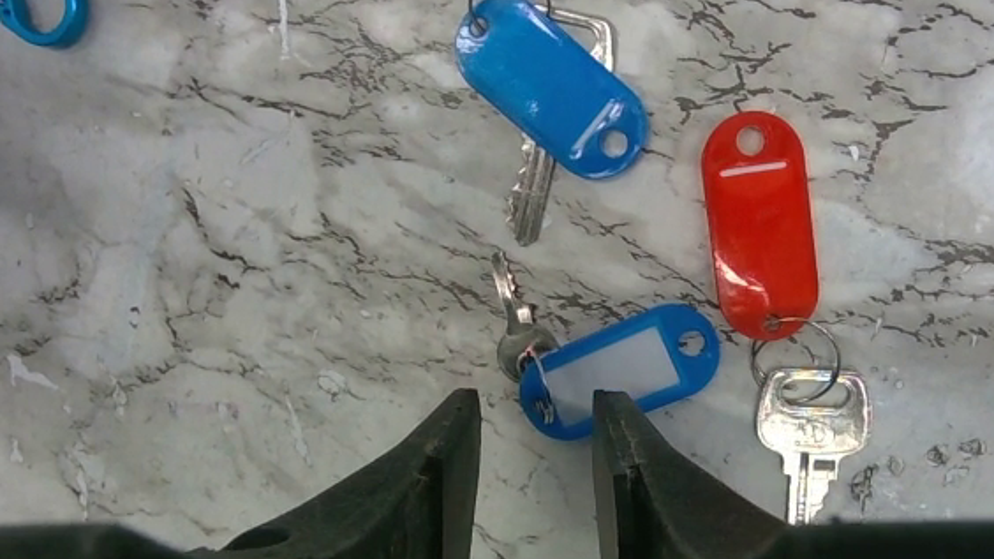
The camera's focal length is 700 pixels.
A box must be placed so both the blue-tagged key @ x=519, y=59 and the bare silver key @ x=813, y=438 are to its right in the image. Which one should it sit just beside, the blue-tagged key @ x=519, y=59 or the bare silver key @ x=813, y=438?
the blue-tagged key
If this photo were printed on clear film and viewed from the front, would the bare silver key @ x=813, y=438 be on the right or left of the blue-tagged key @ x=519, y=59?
right
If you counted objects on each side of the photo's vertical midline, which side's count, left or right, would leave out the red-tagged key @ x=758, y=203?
left
